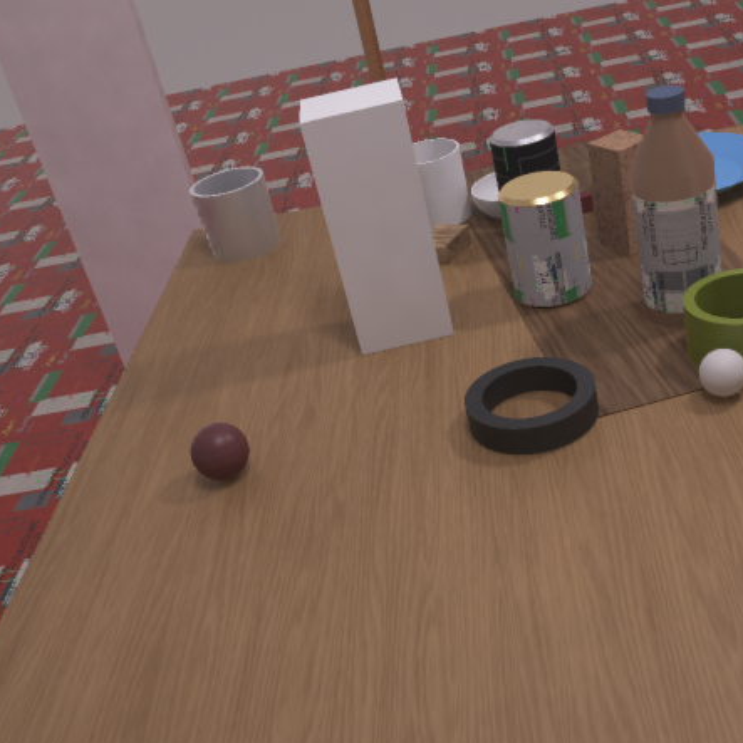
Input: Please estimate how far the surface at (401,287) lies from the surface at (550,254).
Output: 0.139 m
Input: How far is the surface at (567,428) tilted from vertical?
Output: 1°
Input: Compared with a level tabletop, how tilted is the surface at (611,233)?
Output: 90°
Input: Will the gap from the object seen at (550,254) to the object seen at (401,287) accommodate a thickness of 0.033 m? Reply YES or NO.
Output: YES
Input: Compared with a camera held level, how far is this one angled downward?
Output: 29°
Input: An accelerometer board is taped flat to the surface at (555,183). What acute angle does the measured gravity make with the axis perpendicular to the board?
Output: 1°
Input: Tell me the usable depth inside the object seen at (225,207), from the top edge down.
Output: 0.079 m
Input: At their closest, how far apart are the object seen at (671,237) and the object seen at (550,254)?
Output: 0.063 m
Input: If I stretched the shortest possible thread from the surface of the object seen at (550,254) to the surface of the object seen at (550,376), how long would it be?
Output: 0.125 m
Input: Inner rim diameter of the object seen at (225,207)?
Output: 0.079 m
